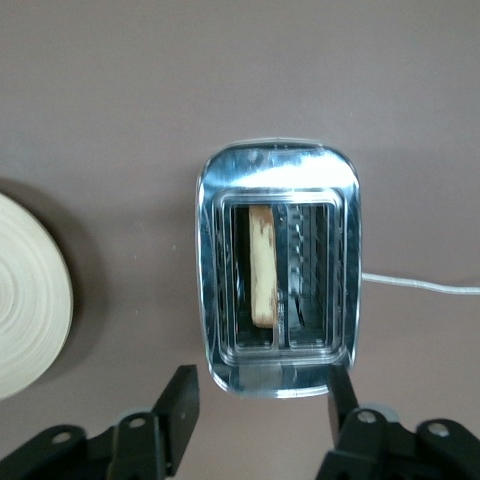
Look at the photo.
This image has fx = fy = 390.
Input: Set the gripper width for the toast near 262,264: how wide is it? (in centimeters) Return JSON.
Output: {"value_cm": 2.3}
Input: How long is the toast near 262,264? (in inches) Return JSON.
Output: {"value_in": 4.4}
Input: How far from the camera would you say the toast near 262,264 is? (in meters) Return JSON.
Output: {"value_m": 0.346}
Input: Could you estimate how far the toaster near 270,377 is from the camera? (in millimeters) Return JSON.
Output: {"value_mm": 377}
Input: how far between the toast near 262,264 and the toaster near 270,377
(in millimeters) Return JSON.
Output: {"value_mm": 116}
